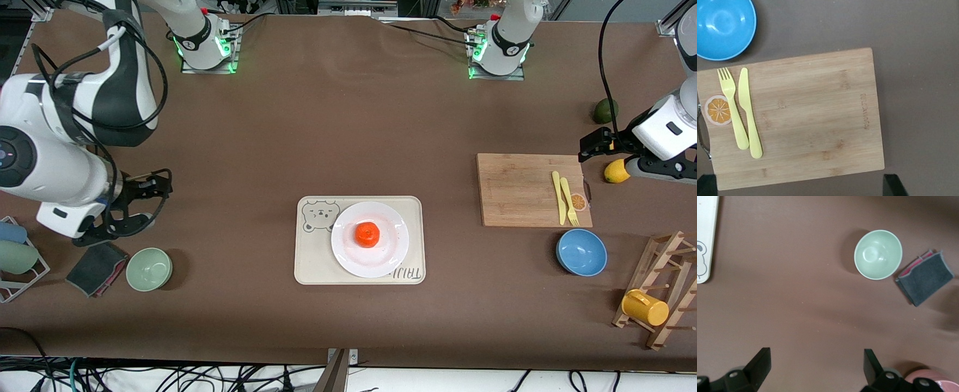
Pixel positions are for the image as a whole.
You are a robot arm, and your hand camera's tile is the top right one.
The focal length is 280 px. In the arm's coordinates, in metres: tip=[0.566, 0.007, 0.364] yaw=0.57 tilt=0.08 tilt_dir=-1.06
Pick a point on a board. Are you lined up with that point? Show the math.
Board: pixel (801, 114)
Going straight down, the gripper lands at: (813, 75)
Error right in the picture ≈ -0.024 m
Error up in the picture ≈ -0.071 m
Picture right, in the arm's axes = (cos(yaw), sin(yaw)) = (cos(0.57), sin(0.57)) = (0.842, 0.540)
Picture up, in the arm's axes = (-sin(yaw), cos(yaw)) = (-0.540, 0.842)
Move = error right * picture right + error up * picture up = -0.024 * (0.842, 0.540) + (-0.071) * (-0.540, 0.842) = (0.018, -0.073) m
Goal = tip + move = (0.566, 0.007) + (0.018, -0.073) = (0.584, -0.066) m
Distance to move = sqrt(0.018^2 + (-0.073)^2) = 0.075 m
Lined up (within 0.02 m)? 0.075 >= 0.02, so no
